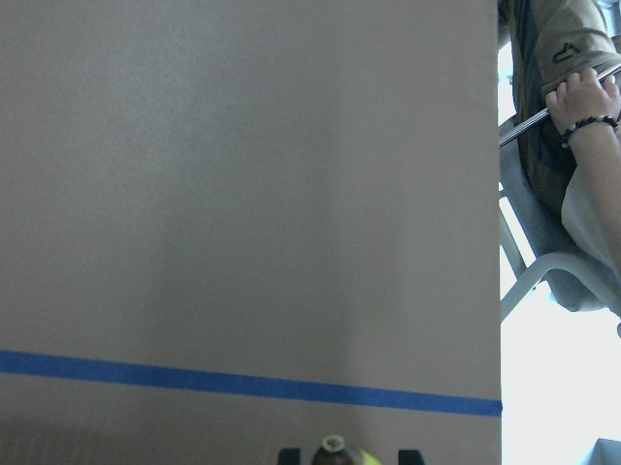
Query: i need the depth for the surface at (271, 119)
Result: 0.29 metres.
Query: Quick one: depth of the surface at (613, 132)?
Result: 0.72 metres.
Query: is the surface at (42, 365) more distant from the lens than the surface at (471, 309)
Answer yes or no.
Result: No.
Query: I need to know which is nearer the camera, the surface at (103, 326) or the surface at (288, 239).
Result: The surface at (103, 326).
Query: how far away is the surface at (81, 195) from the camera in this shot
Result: 0.24 metres.
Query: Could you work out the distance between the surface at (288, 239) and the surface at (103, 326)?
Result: 0.11 metres.
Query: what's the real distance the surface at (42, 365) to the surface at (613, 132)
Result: 0.83 metres.
